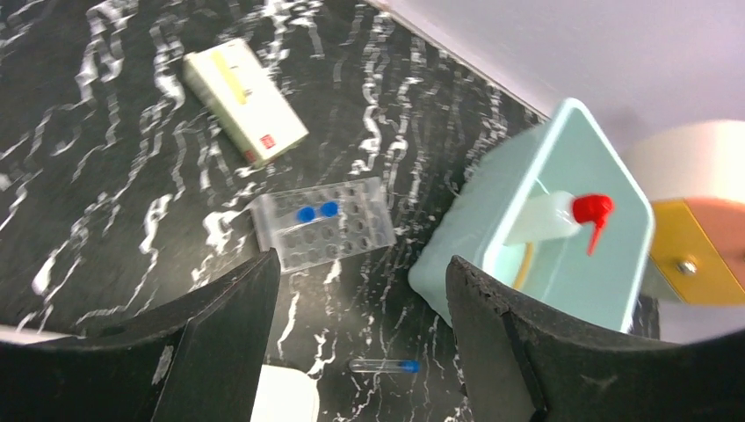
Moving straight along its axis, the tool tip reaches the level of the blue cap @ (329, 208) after one hundred twenty-six millimetres.
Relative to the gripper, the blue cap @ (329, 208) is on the left.
